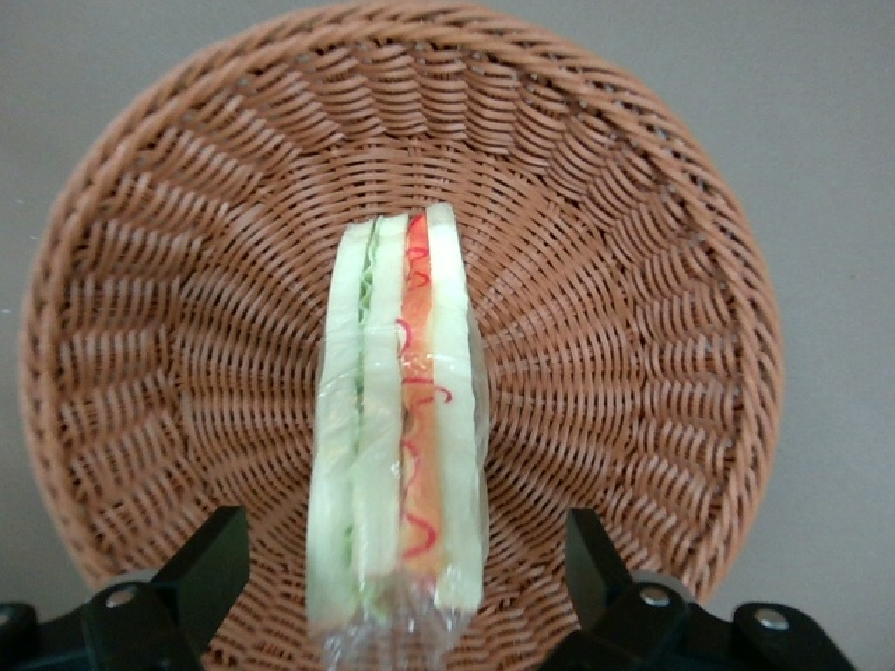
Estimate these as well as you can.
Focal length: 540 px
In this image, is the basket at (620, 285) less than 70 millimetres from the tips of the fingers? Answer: No
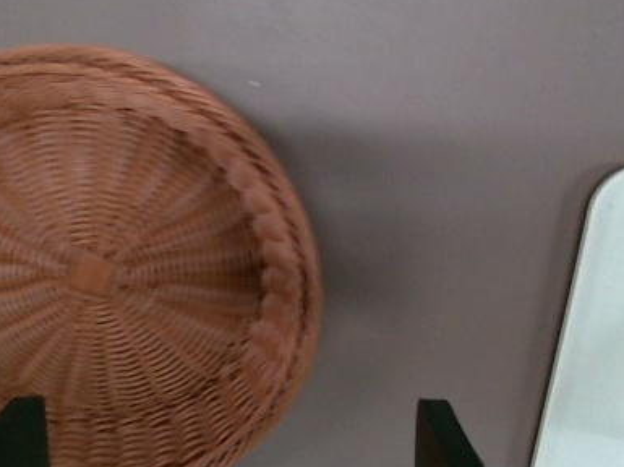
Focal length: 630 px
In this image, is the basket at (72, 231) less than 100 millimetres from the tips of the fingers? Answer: No
